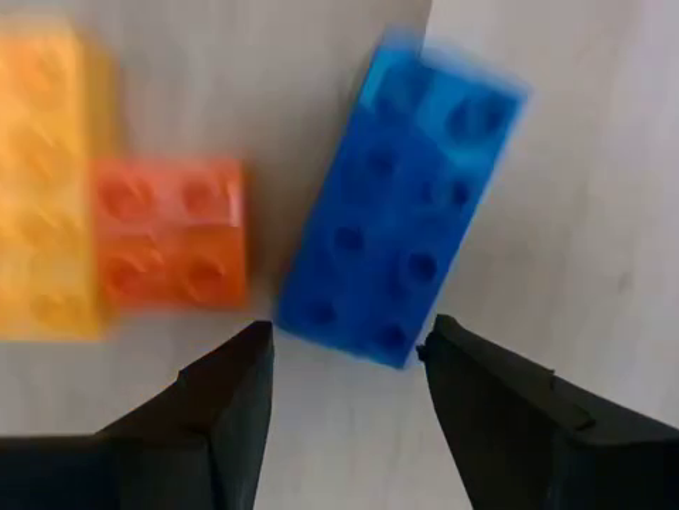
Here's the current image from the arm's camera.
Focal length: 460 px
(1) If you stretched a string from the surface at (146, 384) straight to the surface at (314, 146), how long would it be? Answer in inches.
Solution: about 2.9 in
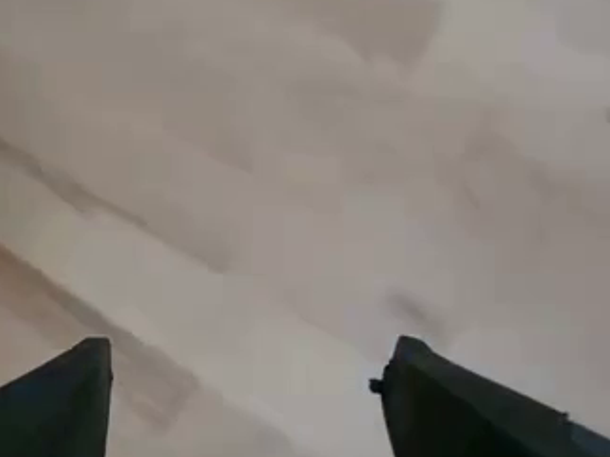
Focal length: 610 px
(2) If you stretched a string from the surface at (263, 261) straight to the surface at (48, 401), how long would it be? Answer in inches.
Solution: about 8.1 in
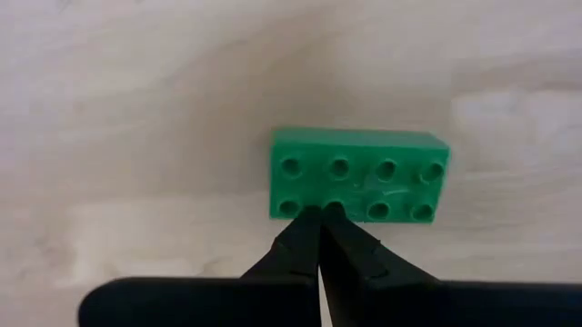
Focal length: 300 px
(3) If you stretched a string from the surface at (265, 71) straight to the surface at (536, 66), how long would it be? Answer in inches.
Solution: about 3.8 in
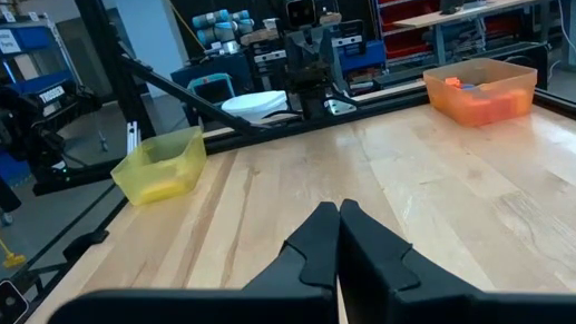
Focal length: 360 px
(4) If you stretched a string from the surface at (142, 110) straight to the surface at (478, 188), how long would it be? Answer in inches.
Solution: about 24.9 in
